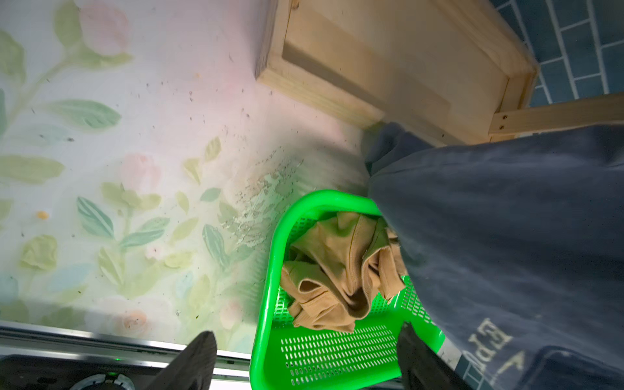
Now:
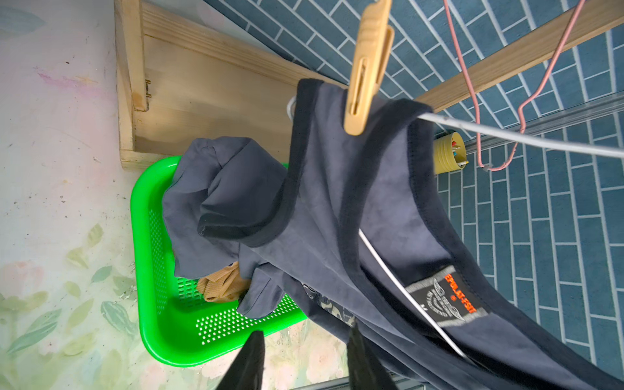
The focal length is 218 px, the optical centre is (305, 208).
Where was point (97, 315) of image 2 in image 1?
[198, 235]
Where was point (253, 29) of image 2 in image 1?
out of view
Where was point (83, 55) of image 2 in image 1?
out of view
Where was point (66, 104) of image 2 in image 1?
out of view
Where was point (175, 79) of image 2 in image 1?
out of view
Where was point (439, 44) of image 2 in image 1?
out of view
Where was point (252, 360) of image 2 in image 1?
on the gripper
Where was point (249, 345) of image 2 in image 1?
on the gripper
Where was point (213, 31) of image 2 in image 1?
out of view
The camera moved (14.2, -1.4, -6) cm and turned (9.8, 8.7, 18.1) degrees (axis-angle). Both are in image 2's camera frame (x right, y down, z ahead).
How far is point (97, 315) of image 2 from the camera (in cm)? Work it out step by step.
Same point in image 1: (198, 235)
Lens distortion: small, but non-square pixels can throw off triangulation
Estimated depth ≈ 31.2 cm
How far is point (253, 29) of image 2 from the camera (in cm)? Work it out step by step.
Same point in image 1: out of view, so can't triangulate
Estimated depth ≈ 50.3 cm
